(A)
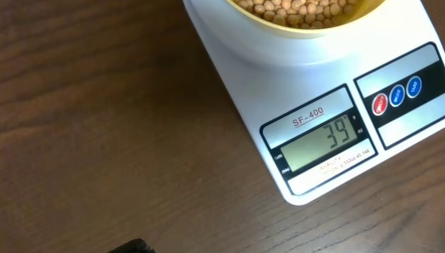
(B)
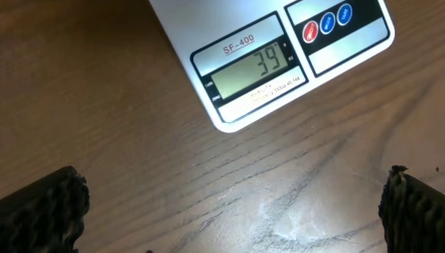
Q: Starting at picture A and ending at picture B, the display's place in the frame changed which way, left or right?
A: left
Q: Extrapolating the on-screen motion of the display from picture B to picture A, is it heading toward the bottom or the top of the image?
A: the bottom
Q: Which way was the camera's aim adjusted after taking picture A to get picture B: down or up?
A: down
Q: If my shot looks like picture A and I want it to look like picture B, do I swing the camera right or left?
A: right
